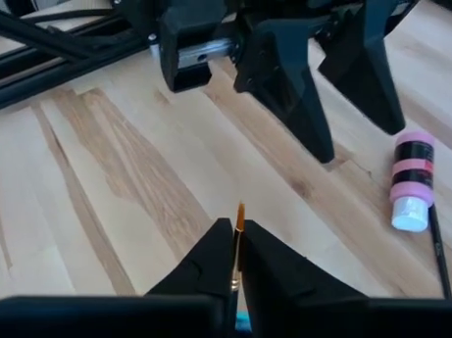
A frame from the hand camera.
Give me the fingertip distance to the small pink-labelled paint bottle.
Answer: Around 241mm.
